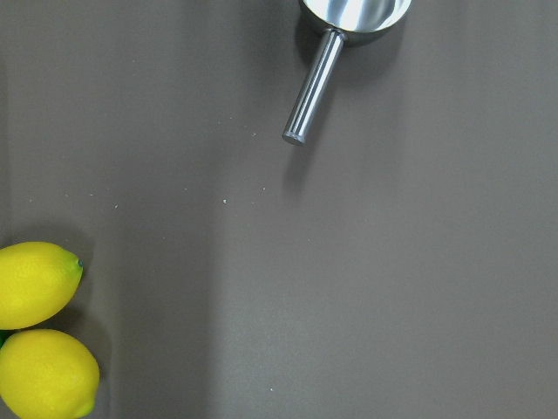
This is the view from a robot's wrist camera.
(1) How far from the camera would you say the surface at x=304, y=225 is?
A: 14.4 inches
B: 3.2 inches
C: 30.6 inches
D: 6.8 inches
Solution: A
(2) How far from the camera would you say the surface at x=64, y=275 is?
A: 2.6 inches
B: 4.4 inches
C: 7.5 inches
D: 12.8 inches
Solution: D
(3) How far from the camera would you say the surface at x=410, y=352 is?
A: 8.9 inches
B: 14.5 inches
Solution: B
